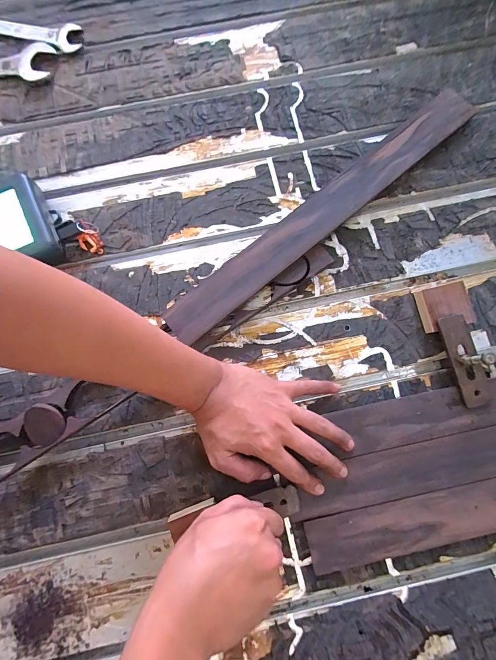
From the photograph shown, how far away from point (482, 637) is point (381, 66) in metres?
0.67

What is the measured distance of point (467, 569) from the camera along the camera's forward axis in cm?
33.4

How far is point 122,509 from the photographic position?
0.34 m

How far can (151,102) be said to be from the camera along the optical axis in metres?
0.43

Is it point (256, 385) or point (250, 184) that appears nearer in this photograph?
point (256, 385)

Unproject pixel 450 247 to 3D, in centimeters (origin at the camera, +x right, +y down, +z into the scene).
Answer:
(24.2, -9.9, 39.2)

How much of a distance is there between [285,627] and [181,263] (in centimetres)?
39.6

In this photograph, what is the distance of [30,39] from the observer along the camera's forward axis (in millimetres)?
439

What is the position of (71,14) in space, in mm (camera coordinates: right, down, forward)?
(-248, -444, 461)

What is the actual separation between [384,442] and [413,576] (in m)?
0.14

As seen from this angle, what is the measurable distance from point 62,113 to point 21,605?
564 millimetres

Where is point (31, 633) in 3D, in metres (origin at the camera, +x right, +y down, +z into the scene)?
(-0.214, 0.300, 0.324)

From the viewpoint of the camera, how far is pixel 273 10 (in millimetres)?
451

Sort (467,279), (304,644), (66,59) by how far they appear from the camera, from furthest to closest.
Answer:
(66,59) > (467,279) > (304,644)

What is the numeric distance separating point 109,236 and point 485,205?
45.9cm

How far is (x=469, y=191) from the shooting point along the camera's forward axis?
1.338 feet

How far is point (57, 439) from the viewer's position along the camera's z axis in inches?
13.25

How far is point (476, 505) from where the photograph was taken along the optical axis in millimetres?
332

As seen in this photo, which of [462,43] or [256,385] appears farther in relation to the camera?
[462,43]

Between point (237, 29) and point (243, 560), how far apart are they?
627 mm

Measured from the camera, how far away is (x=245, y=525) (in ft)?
0.85

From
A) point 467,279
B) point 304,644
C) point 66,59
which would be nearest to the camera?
point 304,644

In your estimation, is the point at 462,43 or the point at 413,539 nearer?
the point at 413,539
